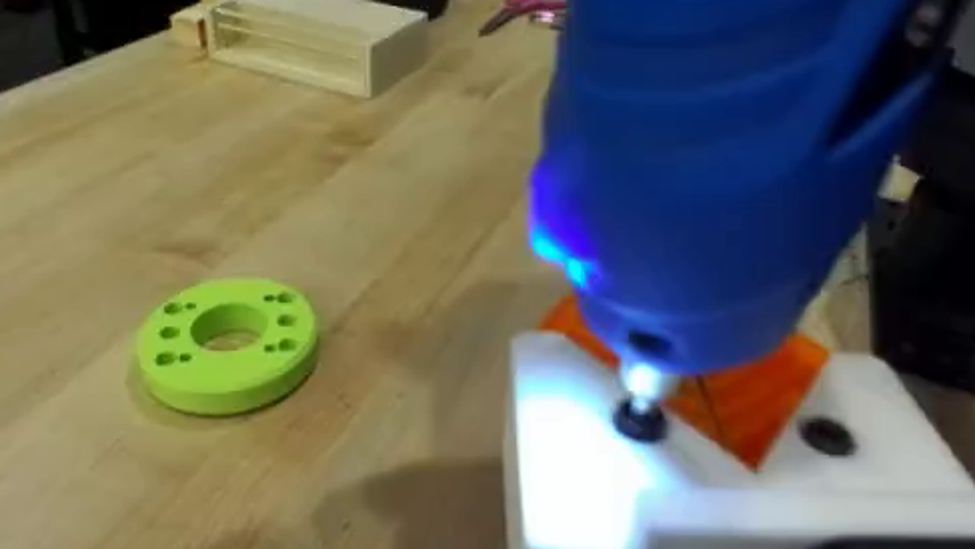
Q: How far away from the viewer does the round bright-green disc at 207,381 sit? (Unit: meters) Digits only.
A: 0.344
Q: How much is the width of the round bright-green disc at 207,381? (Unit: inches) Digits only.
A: 3.4
